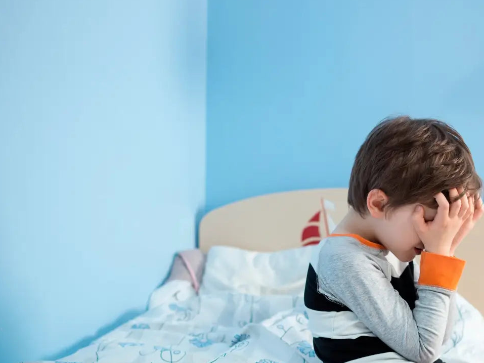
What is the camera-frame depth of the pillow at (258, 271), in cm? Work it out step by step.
Opposite edges: (203, 271), (307, 271)
Actual size parallel to the image plane ≈ 33.4 cm
Apparent size = 307 - 203 = 104 px
Focal length ≈ 570 px
Distance from the camera = focal length · actual size / apparent size = 570 · 33.4 / 104 = 183.1 cm
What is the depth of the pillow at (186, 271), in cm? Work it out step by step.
Opposite edges: (202, 252), (194, 290)
Actual size parallel to the image plane ≈ 13.1 cm
Apparent size = √((202 - 194)² + (290 - 252)²) = 39 px
Distance from the camera = focal length · actual size / apparent size = 570 · 13.1 / 39 = 191.5 cm
